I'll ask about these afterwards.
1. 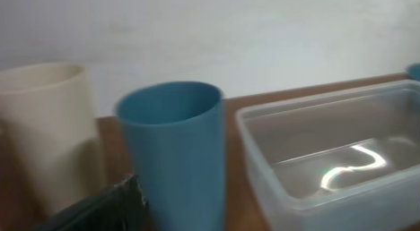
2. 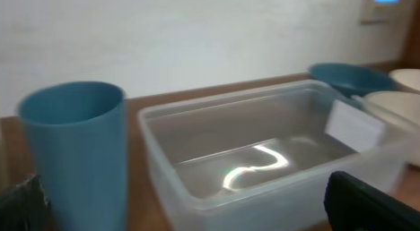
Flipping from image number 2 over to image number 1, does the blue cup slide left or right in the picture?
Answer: right
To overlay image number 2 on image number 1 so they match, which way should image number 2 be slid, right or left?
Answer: right
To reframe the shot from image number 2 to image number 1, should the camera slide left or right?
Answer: left
